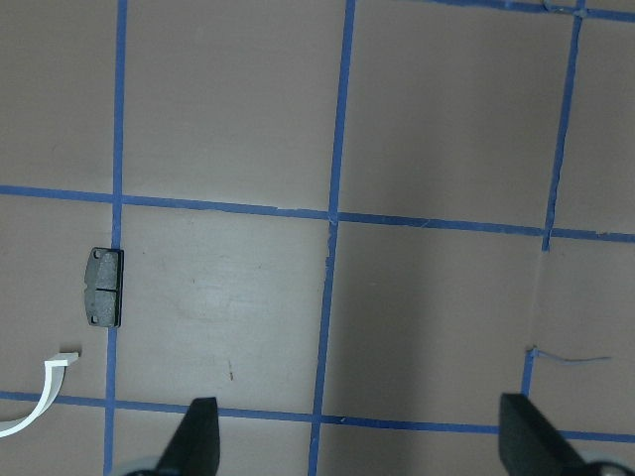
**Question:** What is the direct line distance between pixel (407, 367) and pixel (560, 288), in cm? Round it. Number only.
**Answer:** 20

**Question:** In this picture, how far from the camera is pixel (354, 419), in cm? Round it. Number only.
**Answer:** 55

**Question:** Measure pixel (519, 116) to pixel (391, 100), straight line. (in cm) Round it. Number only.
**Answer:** 14

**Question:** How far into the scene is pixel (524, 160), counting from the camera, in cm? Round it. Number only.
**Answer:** 51

